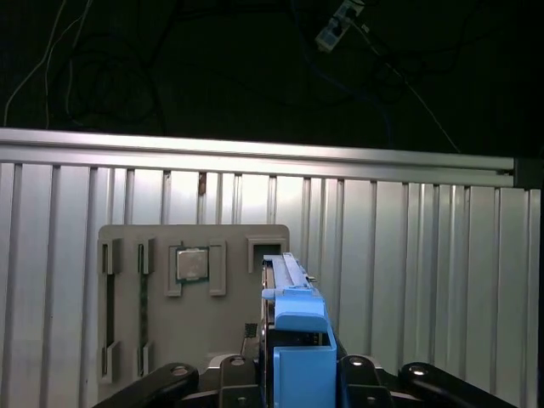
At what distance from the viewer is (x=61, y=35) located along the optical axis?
1180 mm

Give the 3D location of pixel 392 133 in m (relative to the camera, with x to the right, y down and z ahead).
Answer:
(0.460, -0.285, 1.281)

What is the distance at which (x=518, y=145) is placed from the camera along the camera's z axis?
1330mm

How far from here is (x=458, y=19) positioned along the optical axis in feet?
4.300

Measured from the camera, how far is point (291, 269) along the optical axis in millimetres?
169

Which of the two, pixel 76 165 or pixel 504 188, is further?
pixel 504 188

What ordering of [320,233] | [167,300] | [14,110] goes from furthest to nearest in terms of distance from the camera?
[14,110], [320,233], [167,300]

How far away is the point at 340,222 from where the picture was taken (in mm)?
396

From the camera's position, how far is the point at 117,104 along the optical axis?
46.73 inches

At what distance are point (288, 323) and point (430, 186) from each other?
13.86 inches

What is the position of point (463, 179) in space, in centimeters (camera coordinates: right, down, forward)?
(23.4, -3.5, 40.8)

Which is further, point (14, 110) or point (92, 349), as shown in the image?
point (14, 110)

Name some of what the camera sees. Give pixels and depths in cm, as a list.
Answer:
- grey tray (230, 332): 36.8 cm
- small chip (191, 264): 36.1 cm
- disk (297, 336): 11.8 cm

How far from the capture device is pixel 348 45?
1.269 meters

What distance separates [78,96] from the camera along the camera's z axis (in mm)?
1178

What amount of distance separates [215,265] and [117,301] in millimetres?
111

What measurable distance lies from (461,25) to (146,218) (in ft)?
4.871

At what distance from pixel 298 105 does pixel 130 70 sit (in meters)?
0.618
